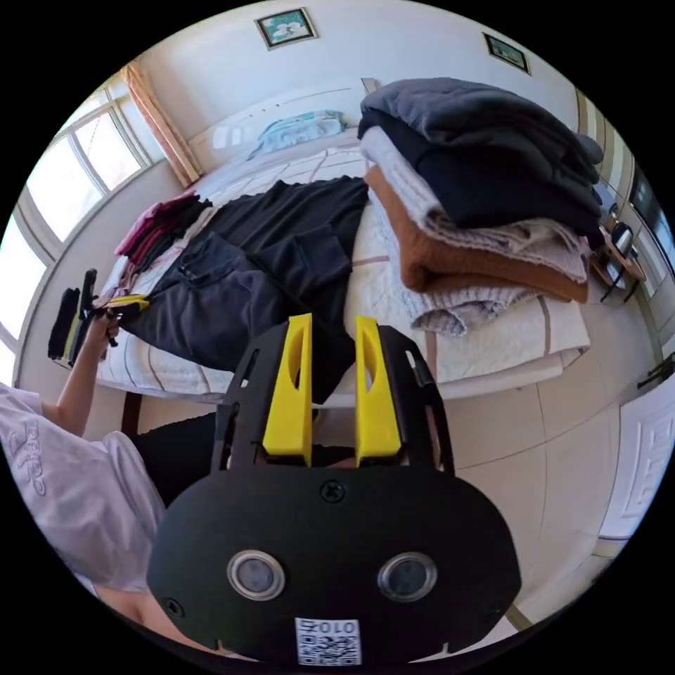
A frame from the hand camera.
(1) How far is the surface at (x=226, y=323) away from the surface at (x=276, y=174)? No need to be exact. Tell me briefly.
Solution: Looks like 90cm.
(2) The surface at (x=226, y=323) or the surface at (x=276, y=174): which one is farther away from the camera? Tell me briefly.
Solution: The surface at (x=276, y=174) is the farther one.
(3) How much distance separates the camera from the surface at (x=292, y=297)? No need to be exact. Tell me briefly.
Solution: Approximately 29cm.
